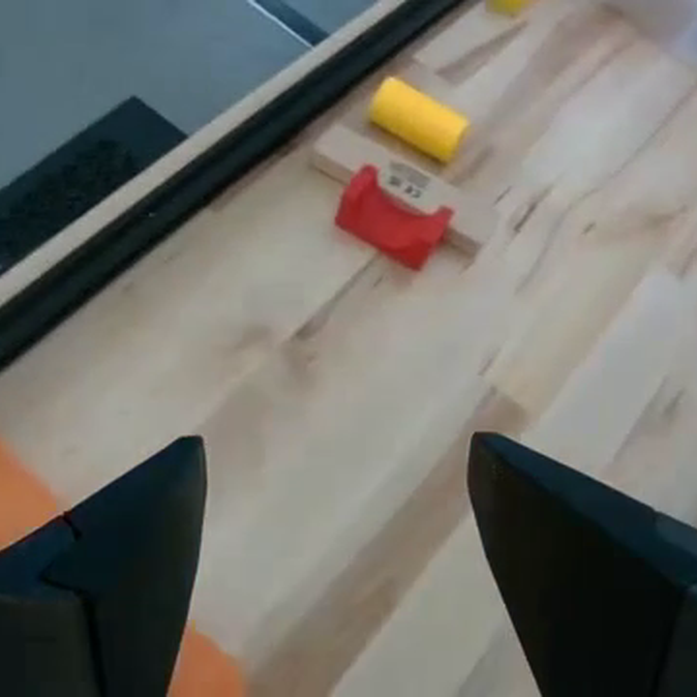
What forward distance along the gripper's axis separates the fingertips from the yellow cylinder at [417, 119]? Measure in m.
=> 0.329 meters
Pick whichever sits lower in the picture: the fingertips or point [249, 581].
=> point [249, 581]
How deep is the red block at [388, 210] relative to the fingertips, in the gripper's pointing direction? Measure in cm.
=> 28.7 centimeters
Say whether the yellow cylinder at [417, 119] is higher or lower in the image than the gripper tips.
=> higher
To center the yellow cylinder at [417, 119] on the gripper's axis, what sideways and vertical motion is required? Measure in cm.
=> right 7.6 centimeters, up 6.1 centimeters
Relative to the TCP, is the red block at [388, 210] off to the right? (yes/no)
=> yes
